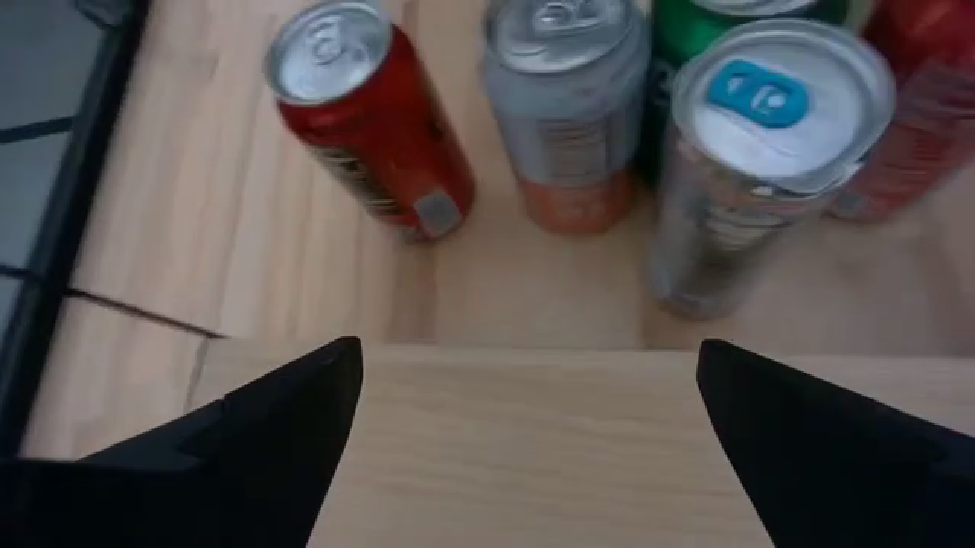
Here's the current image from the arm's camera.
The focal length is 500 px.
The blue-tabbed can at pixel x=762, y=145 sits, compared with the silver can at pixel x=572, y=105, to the right in the photo.
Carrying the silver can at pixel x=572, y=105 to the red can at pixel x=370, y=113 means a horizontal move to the left in the frame.
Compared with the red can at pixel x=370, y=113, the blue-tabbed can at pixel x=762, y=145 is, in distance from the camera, closer.
